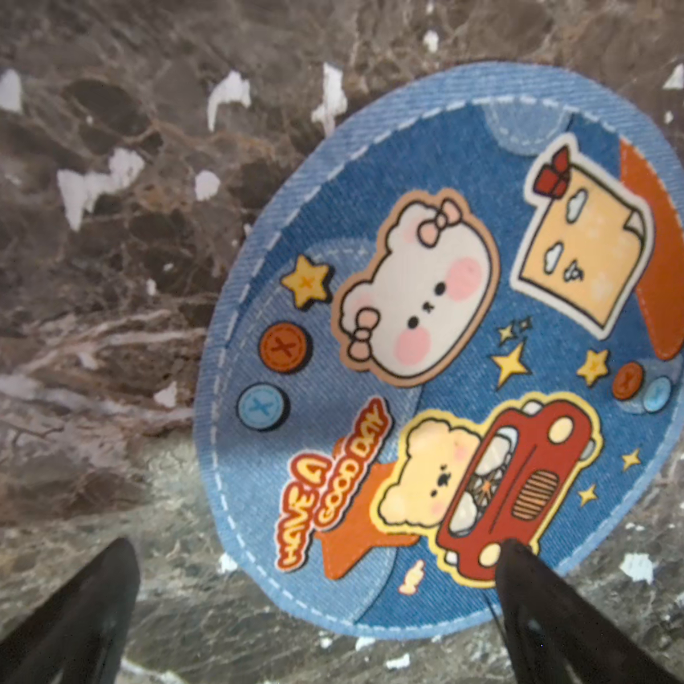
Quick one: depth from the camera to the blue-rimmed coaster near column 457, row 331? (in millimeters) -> approx. 117 mm
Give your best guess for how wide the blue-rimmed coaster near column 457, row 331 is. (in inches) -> approx. 7.1 in
